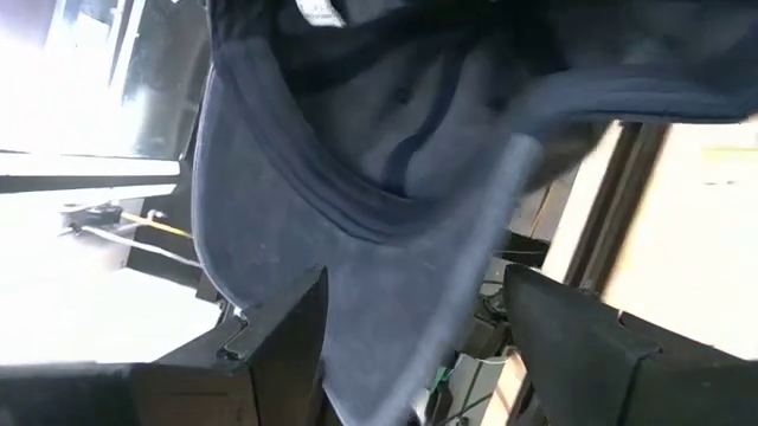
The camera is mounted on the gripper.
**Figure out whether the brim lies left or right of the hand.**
Left.

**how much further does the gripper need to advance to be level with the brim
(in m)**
Around 0.038 metres.

